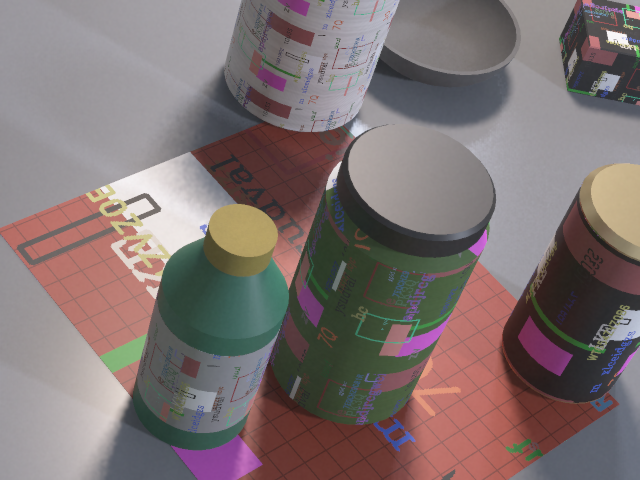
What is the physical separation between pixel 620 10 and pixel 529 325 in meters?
0.295

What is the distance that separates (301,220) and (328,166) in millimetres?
49

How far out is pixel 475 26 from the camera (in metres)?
0.938

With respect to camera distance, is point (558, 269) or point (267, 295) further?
point (558, 269)

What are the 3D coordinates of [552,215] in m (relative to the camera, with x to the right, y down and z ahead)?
(0.138, -0.015, 0.853)

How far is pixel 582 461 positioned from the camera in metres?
0.735

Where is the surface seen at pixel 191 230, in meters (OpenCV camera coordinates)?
(-0.069, -0.005, 0.774)

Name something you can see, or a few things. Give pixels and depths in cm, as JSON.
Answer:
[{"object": "bottle", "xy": [212, 332], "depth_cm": 61.7}, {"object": "can", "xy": [583, 294], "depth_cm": 69.8}]

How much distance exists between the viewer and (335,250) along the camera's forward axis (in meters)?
0.635

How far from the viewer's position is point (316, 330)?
0.670 meters

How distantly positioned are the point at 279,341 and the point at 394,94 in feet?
0.794

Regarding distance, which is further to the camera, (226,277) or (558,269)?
(558,269)

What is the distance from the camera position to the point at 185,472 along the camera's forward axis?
67.3 centimetres

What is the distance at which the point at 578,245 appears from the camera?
0.689m

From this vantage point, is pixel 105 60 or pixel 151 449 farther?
pixel 105 60

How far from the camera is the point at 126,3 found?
88.6 cm

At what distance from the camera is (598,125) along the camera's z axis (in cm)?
92.0

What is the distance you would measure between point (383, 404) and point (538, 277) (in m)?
0.105
